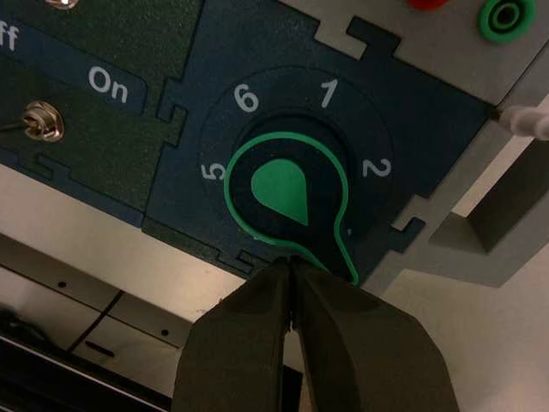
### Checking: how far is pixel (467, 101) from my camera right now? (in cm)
around 11.7 centimetres

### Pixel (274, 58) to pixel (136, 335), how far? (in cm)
around 44.2 centimetres

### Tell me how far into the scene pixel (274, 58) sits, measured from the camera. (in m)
around 0.120 metres

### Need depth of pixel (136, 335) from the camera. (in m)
around 0.463 metres

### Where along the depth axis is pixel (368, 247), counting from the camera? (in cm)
around 14.8 centimetres

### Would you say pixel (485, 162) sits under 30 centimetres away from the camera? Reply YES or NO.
YES

